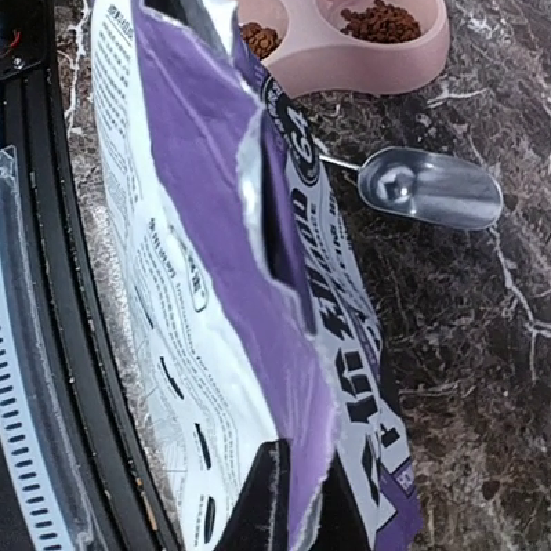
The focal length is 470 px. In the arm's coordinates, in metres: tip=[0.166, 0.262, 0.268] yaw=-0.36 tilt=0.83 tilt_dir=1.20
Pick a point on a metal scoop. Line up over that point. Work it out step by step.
Metal scoop: pixel (428, 188)
Going straight down, the gripper lands at: (292, 419)
Gap right in the image ~ 0.104 m
Gap up in the image ~ 0.166 m
Image right, in the arm's axes = (cos(yaw), sin(yaw)) = (cos(-0.36), sin(-0.36)) = (0.936, -0.352)
Image up, in the arm's axes = (-sin(yaw), cos(yaw)) = (0.352, 0.936)
Move = gap right * image right + gap up * image up = 0.104 * (0.936, -0.352) + 0.166 * (0.352, 0.936) = (0.156, 0.119) m
Goal = tip + move = (0.166, 0.262) + (0.156, 0.119) = (0.322, 0.381) m
Length of the move = sqrt(0.156**2 + 0.119**2) = 0.196 m
Lined up before moving (within 0.02 m)? 0.196 >= 0.02, so no
